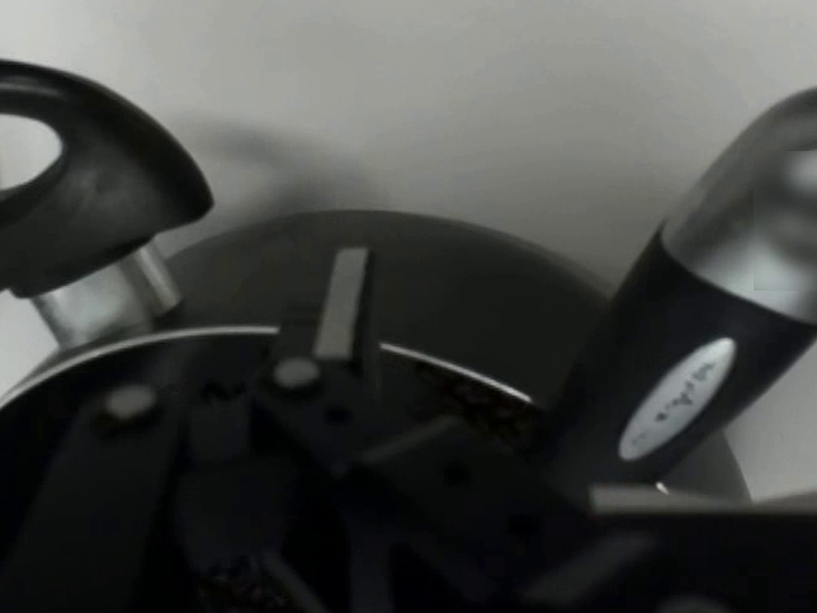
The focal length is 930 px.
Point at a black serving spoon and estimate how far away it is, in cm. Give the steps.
Pixel: (737, 306)
Opposite edges: (663, 222), (792, 364)
Size in pixels = √((792 - 663)² + (364 - 222)²) = 192 px
Physical size ≈ 3.1 cm
Distance from the camera = focal length · physical size / size in pixels = 930 · 3.1 / 192 = 15.0 cm
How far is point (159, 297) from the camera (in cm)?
23.1
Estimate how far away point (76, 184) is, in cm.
21.3
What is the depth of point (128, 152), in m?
0.21
